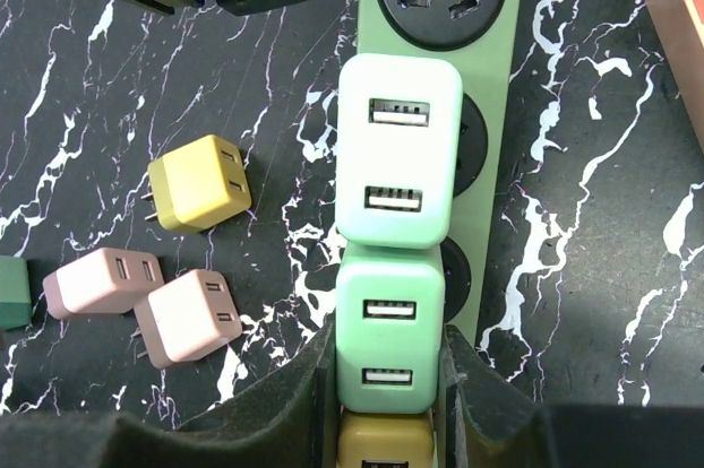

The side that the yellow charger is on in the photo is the left.
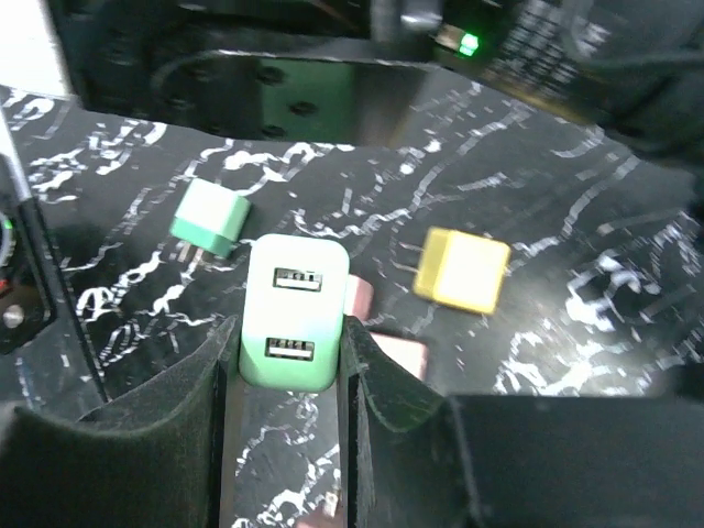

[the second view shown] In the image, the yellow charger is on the right.
